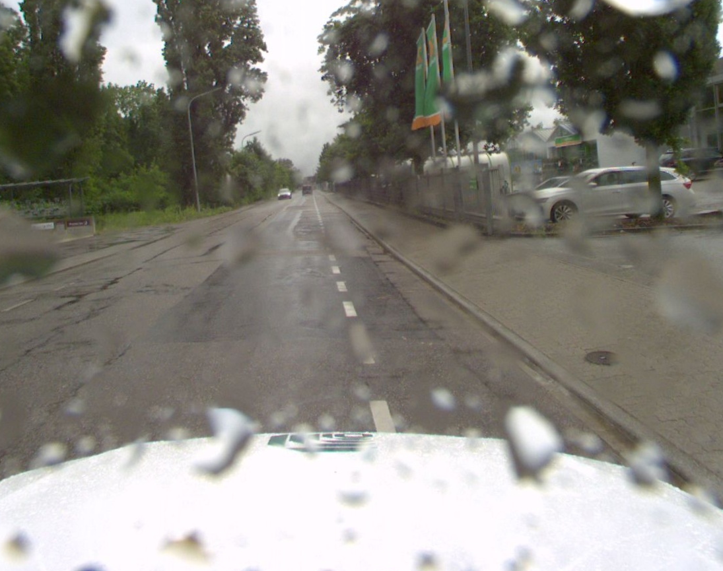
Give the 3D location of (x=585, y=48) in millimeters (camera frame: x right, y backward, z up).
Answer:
(4961, -14091, 5221)

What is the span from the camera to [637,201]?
17335 mm

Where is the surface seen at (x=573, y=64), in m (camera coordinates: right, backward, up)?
(5.00, -15.06, 5.20)

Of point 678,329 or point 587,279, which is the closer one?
point 678,329

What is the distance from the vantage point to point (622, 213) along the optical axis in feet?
57.0

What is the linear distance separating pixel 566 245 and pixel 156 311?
8.11m

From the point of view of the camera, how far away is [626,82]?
564 inches

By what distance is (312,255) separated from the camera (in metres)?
14.8

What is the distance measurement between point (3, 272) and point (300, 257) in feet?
26.4

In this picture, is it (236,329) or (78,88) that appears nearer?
(236,329)

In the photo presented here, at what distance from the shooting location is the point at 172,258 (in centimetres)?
1573

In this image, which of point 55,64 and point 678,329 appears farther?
point 55,64

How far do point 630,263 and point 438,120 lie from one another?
13.9 meters

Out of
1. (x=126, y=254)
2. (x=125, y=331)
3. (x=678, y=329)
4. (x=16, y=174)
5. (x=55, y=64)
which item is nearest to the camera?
(x=678, y=329)

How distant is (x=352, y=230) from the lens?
23.0 m

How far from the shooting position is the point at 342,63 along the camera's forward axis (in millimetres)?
26571

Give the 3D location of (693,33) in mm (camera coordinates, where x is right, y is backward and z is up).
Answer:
(7242, -14010, 5484)

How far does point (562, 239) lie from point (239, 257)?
283 inches

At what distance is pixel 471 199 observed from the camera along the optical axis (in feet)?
58.3

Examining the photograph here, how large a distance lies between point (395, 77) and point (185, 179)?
1485 inches

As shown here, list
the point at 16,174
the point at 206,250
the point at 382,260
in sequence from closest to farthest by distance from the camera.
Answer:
the point at 382,260 → the point at 206,250 → the point at 16,174

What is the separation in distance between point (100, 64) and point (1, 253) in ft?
142

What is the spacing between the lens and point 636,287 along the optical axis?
315 inches
